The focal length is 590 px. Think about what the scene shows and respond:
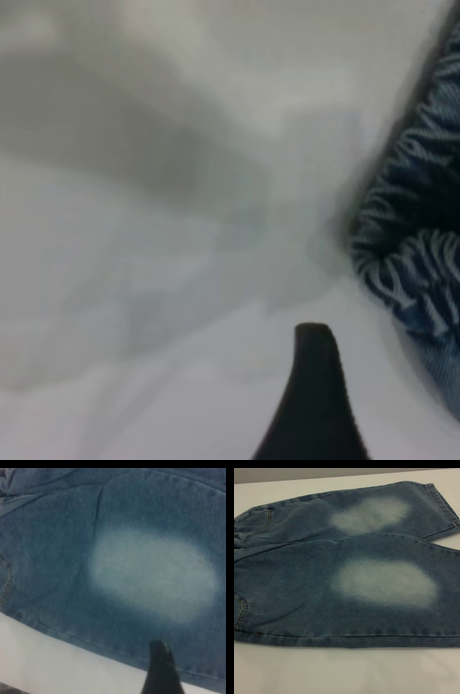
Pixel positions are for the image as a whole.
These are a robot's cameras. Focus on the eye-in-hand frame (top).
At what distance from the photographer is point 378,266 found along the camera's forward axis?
0.504 ft

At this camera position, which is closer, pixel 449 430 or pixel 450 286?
pixel 450 286

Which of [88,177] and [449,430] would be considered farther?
[449,430]

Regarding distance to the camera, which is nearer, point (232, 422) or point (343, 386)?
point (343, 386)

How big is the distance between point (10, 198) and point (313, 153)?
0.073 meters

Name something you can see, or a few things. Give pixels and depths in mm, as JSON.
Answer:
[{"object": "waistband", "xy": [445, 259], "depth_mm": 148}]

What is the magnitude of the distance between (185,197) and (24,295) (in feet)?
0.138

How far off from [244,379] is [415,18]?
0.356ft

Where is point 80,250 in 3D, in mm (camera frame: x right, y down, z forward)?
(-34, 5, 133)

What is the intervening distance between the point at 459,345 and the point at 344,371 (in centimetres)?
9.0

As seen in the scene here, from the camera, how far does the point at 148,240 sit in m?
0.139

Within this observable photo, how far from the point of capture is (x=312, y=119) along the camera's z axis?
0.145 m

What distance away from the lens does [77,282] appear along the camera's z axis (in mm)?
136

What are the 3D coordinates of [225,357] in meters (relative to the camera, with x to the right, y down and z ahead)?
(-0.001, 0.036, 0.167)

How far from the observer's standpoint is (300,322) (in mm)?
174

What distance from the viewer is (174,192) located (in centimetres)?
13.7

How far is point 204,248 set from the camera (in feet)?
0.483

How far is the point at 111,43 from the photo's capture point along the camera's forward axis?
117 millimetres
